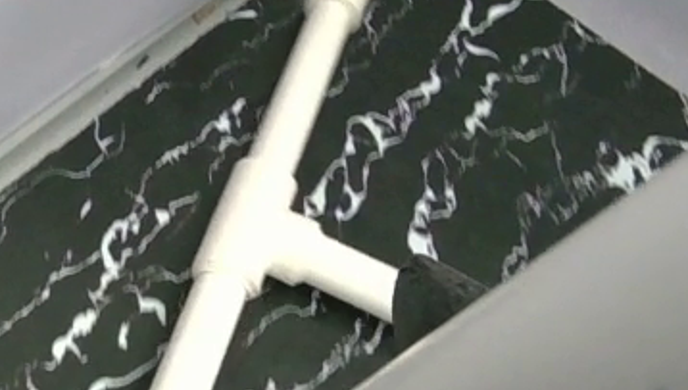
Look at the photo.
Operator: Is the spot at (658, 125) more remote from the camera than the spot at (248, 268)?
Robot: Yes.
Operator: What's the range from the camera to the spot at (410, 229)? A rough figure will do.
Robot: 47 centimetres.
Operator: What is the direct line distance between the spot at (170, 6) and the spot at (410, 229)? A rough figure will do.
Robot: 19 centimetres.
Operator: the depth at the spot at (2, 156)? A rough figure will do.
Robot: 40 centimetres.
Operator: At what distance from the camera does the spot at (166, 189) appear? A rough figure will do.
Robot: 43 centimetres.
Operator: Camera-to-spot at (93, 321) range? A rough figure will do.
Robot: 38 centimetres.
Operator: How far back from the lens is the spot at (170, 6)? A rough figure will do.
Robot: 48 centimetres.
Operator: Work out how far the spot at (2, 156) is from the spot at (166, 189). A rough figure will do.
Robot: 9 centimetres.
